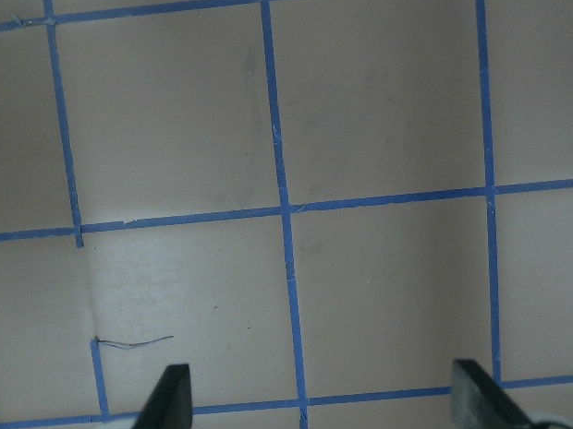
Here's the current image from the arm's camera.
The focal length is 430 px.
the surface at <435, 297> z-depth: 50.7 centimetres
depth reading for the surface at <240, 256>: 50.3 centimetres
the surface at <383, 107> depth: 48.3 centimetres
sensor-to-surface at <150, 297> distance: 50.9 centimetres
distance from camera to the surface at <155, 100>: 48.4 centimetres
the surface at <310, 391> z distance from camera: 52.1 centimetres
